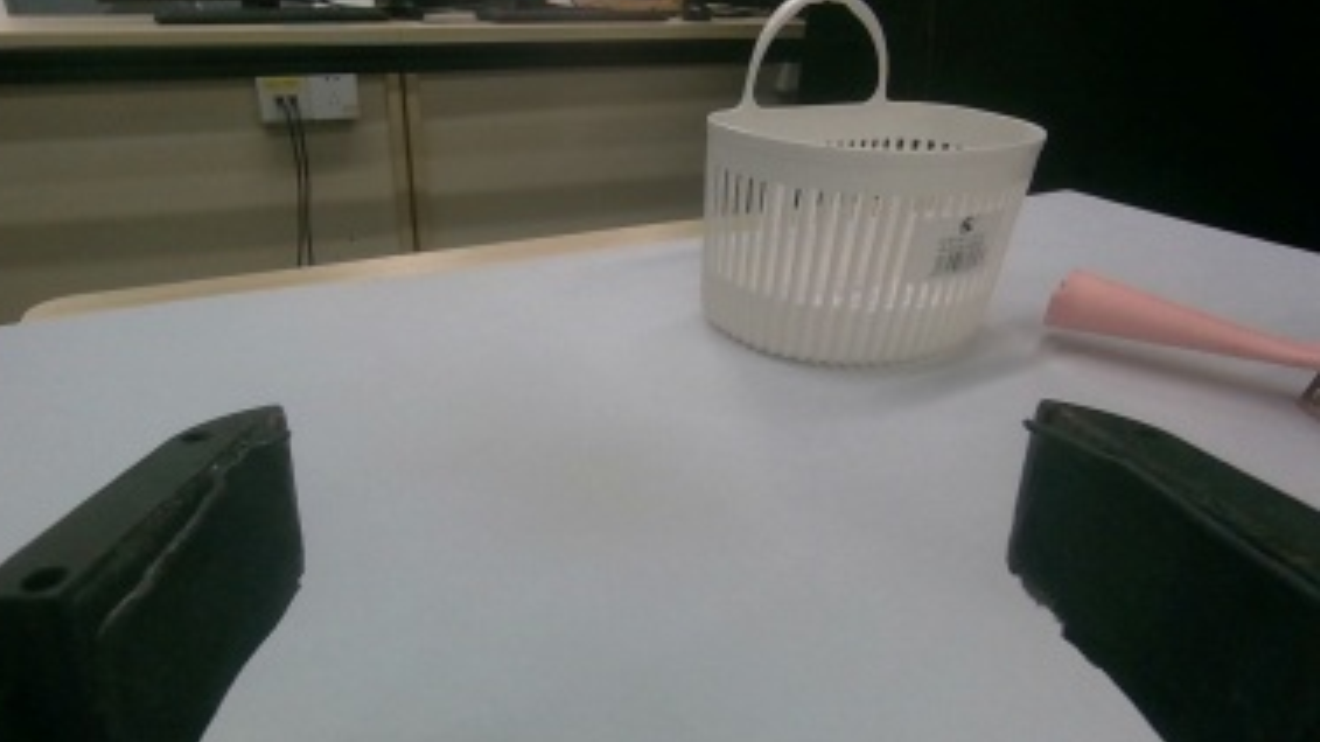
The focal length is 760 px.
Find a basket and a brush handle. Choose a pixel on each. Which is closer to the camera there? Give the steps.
Basket: pixel (863, 190), depth: about 30.7 cm
Brush handle: pixel (1094, 306), depth: about 35.9 cm
Comparison: 30.7 < 35.9
Closer: basket
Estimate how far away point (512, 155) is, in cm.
156.6
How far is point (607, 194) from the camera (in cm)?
170.3
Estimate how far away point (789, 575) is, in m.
0.23
